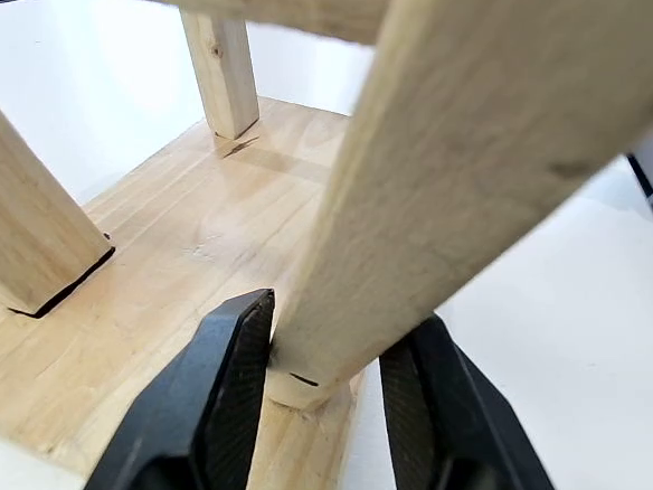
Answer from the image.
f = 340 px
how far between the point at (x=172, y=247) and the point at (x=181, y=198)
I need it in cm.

About 4.1 cm.

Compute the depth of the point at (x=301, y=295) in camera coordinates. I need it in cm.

The point at (x=301, y=295) sits about 6.4 cm away.

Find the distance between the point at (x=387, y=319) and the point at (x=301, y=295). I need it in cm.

My estimate is 1.7 cm.

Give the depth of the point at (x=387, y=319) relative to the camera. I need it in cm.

6.2 cm from the camera.

